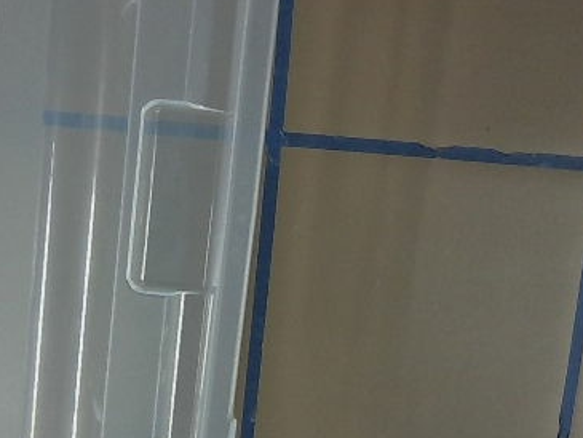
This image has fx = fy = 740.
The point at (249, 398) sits 534 millimeters from the camera.
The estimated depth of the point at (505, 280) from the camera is 554 millimeters.
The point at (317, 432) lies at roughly 544 millimeters from the camera.
